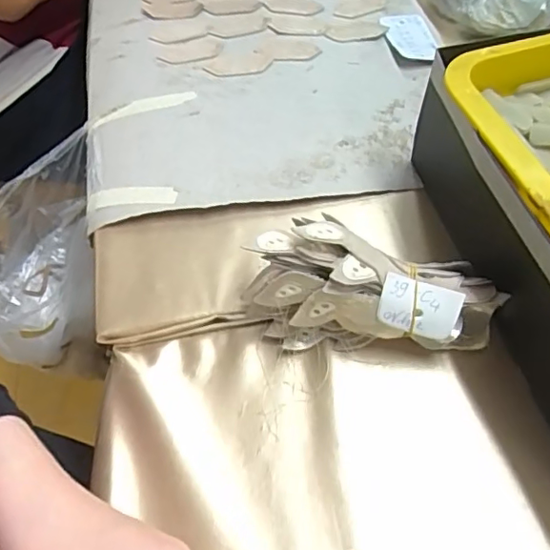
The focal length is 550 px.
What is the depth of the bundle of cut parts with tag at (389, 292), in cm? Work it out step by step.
Edge pixels: (242, 295), (507, 295)
Real size ~ 18.1 cm
Size in pixels = 507 - 242 = 265 px
Depth = focal length * real size / size in pixels = 550 * 18.1 / 265 = 37.6 cm
